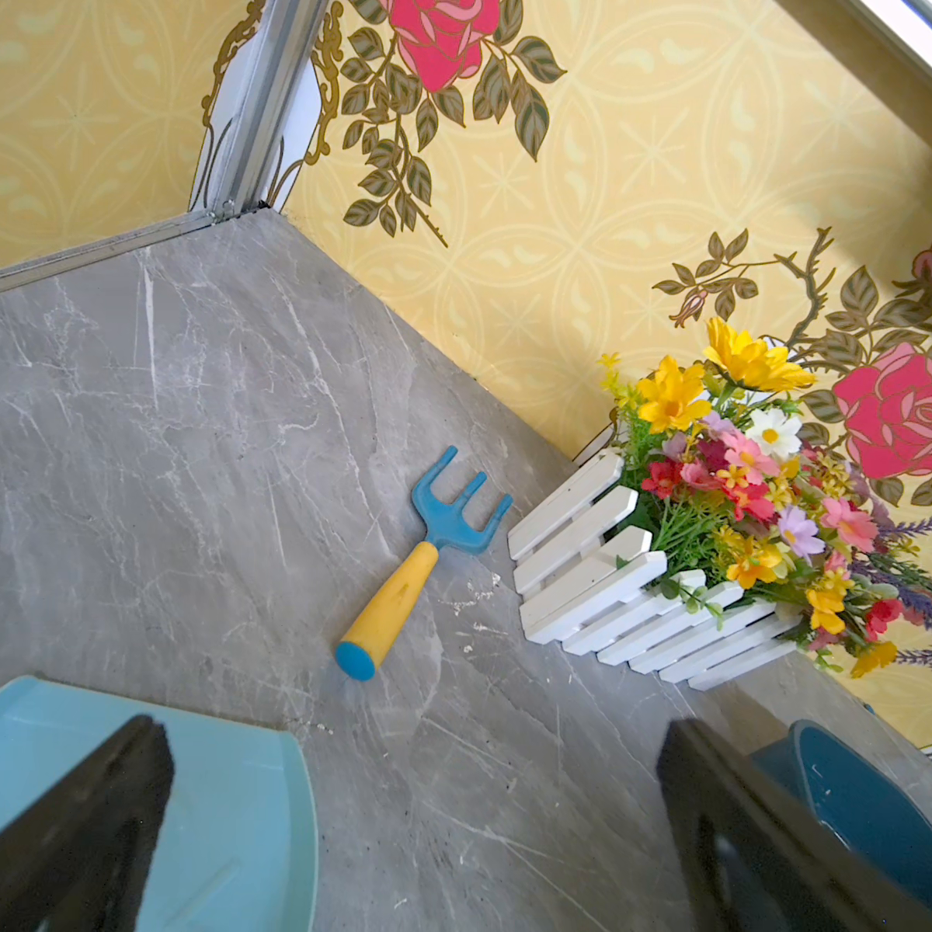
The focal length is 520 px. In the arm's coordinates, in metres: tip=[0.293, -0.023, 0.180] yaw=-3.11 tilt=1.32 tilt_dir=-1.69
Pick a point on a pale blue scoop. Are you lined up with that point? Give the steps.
Pale blue scoop: at (222, 808)
Spot straight below the gripper: (179, 895)
Error right in the image ≈ 0.010 m
Error up in the image ≈ 0.028 m
Image right, in the arm's axes = (cos(yaw), sin(yaw)) = (cos(-3.11), sin(-3.11)) = (-1.000, -0.032)
Image up, in the arm's axes = (-sin(yaw), cos(yaw)) = (0.032, -1.000)
Move = error right × image right + error up × image up = 0.010 × (-1.000, -0.032) + 0.028 × (0.032, -1.000) = (-0.009, -0.028) m
Target = tip + move = (0.293, -0.023) + (-0.009, -0.028) = (0.284, -0.051) m
Distance to move = √((-0.009)² + (-0.028)²) = 0.029 m
Lined up (within 0.02 m)? 0.029 ≥ 0.02, so no
